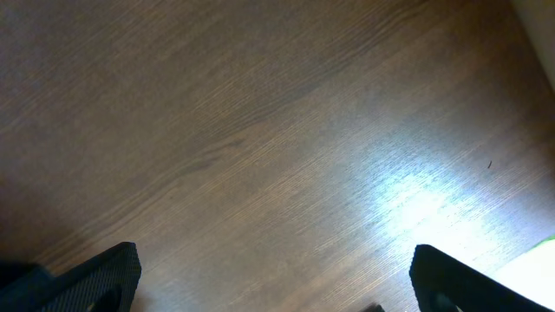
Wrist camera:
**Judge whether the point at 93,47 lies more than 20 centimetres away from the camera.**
yes

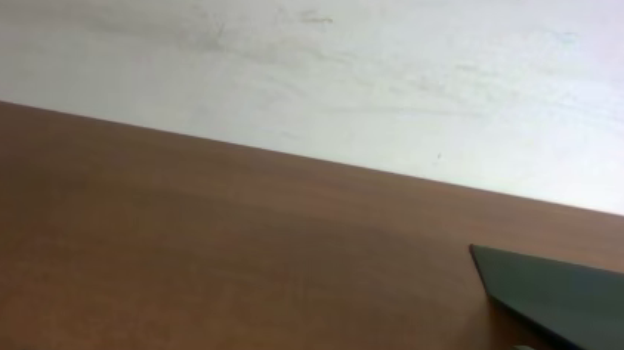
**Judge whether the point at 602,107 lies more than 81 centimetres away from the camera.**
no

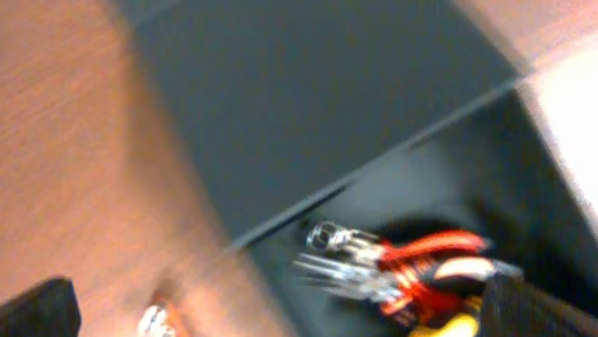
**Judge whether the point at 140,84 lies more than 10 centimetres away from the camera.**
yes

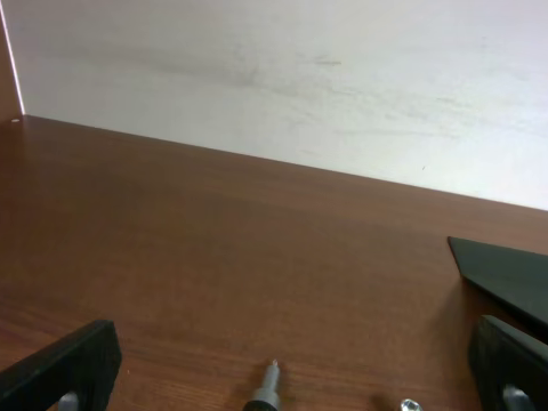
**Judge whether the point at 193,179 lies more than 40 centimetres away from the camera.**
yes

